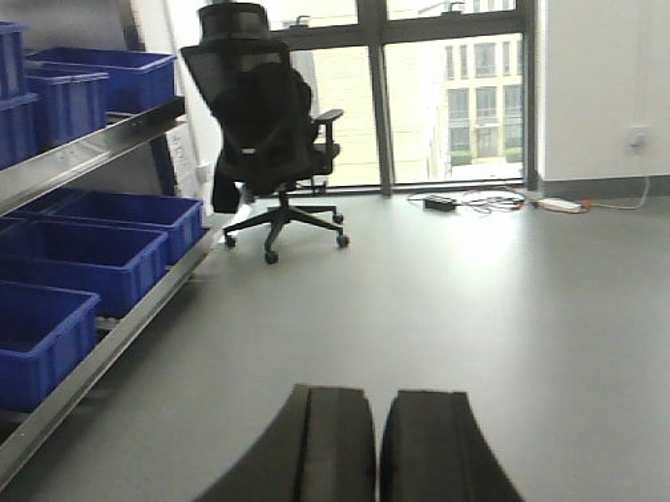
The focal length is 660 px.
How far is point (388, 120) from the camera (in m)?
3.71
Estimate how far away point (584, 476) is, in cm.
151.5
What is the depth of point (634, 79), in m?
3.21
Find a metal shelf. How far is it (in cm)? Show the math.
Pixel: (71, 154)
Opposite edges: (56, 147), (72, 181)
Apparent size = √((72 - 56)² + (181 - 147)²) = 38 px
Real size ≈ 10.6 cm
Distance from the camera = focal length · real size / apparent size = 660 · 10.6 / 38 = 184.1 cm
